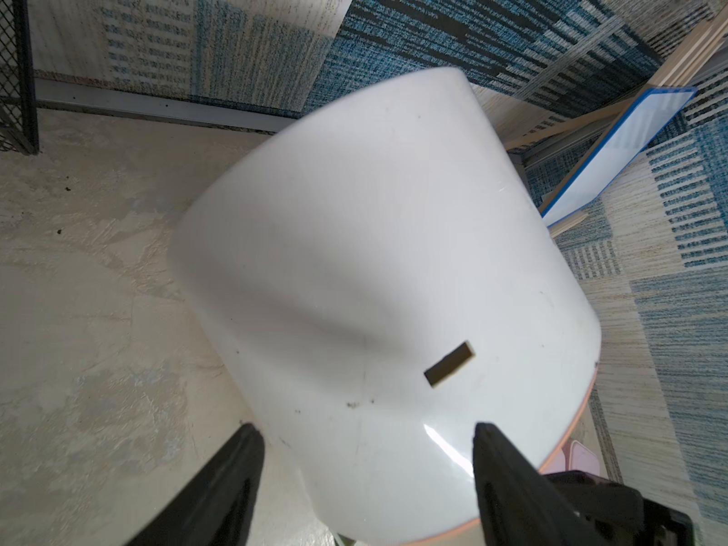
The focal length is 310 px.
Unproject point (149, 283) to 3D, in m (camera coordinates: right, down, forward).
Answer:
(-0.192, 0.009, 0.278)

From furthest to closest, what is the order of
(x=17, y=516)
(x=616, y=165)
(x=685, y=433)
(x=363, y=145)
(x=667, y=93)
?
(x=685, y=433), (x=616, y=165), (x=667, y=93), (x=17, y=516), (x=363, y=145)

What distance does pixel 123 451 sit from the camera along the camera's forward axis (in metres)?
0.248

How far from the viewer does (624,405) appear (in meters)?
0.617

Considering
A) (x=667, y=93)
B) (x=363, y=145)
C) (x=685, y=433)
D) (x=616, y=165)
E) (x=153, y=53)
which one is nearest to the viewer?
(x=363, y=145)

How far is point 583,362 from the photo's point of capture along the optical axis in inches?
5.69

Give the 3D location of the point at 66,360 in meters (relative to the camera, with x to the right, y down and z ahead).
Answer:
(-0.229, 0.063, 0.242)

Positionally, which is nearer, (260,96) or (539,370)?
(539,370)

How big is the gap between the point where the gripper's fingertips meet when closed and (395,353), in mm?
31

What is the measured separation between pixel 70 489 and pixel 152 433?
54 millimetres

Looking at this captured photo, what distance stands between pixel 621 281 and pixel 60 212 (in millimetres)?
839

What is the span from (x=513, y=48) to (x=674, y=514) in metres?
0.455

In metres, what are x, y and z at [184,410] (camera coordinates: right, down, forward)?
(-0.156, 0.112, 0.273)

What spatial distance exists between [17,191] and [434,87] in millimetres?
327

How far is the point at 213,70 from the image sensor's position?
0.316 meters

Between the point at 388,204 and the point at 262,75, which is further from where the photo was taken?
the point at 262,75

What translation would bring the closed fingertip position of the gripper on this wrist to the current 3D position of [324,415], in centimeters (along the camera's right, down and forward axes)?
(-1.8, 0.5, 2.6)

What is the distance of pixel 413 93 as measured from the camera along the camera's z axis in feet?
0.418

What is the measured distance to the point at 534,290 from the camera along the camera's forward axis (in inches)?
5.51

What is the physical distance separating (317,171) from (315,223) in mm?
18

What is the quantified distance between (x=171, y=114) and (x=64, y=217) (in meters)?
0.142

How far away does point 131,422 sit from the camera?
0.833ft

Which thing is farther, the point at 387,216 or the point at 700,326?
the point at 700,326

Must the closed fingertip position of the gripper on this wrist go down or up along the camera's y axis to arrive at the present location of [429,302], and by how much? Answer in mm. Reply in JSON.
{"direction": "up", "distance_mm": 37}

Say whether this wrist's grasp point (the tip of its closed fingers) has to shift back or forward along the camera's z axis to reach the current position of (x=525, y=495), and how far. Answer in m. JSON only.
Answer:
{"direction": "back", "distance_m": 0.028}

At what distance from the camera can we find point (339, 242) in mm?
115

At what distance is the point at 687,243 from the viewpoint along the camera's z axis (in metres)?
0.508
